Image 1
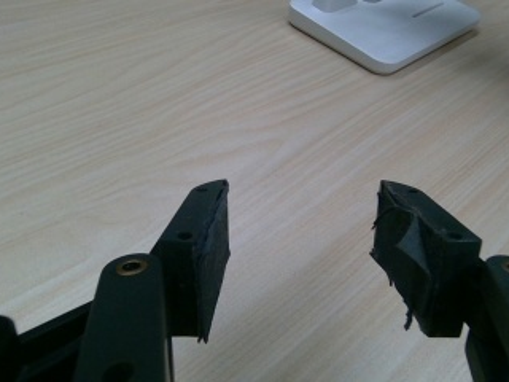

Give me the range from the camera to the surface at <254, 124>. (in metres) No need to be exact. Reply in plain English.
Close to 0.23m.
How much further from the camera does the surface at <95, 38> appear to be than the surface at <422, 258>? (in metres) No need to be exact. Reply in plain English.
I'd say 0.21m.
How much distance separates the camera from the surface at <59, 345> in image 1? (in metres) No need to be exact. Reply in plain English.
Somewhere near 0.07m.
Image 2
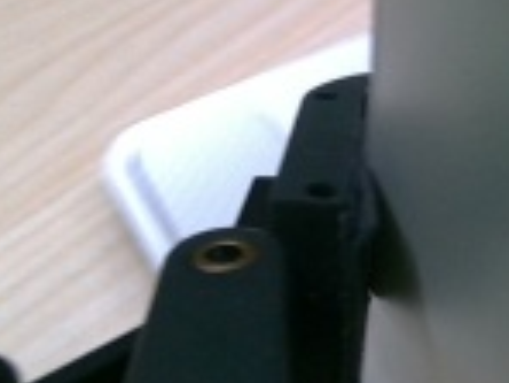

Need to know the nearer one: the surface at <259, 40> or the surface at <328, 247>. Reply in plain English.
The surface at <328, 247> is in front.
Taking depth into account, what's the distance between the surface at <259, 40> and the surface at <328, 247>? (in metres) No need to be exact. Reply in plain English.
Best guess: 0.18m.
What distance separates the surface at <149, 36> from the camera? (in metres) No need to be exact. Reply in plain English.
Close to 0.26m.
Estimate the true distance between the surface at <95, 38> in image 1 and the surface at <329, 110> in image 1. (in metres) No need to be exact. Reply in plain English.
I'd say 0.20m.
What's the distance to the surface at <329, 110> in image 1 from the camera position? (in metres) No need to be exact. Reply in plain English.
About 0.24m.
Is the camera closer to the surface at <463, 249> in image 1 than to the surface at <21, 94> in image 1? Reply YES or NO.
YES
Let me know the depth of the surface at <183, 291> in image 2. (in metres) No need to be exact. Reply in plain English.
Estimated at 0.07m.
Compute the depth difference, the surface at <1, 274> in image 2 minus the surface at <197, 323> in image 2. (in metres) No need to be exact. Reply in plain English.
0.15m, approximately.
